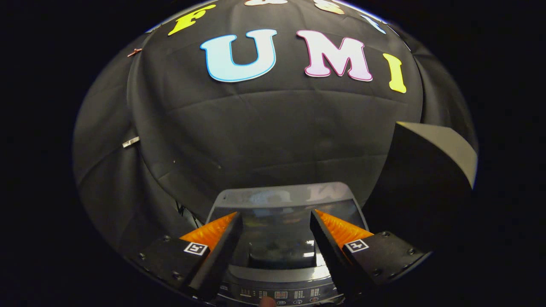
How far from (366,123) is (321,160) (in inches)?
12.89

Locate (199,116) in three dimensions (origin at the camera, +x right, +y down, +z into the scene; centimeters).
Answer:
(-33.3, -21.3, 51.5)

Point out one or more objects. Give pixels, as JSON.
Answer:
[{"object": "washing machine", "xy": [277, 238]}]

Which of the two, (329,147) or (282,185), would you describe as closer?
(329,147)

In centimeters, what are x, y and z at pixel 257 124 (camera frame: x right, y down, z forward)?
(-7.9, -16.8, 56.1)

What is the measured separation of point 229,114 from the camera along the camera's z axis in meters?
0.527

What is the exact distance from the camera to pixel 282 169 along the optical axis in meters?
0.682

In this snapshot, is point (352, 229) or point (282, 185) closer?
point (352, 229)

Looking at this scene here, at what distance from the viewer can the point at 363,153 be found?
660 mm

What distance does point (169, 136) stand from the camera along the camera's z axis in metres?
0.549

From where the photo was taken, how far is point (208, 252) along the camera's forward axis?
0.212 ft

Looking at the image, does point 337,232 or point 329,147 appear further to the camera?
point 329,147

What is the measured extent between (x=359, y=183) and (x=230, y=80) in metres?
0.952

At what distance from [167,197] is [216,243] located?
0.926 metres

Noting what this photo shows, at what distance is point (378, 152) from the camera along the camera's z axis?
661 millimetres

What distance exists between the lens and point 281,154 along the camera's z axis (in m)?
0.640

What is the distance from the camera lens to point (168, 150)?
592 millimetres

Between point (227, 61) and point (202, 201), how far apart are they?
917 mm
